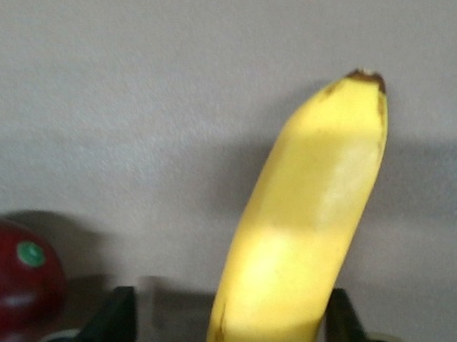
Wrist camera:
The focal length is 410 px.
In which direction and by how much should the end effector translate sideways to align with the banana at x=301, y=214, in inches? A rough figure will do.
right 1

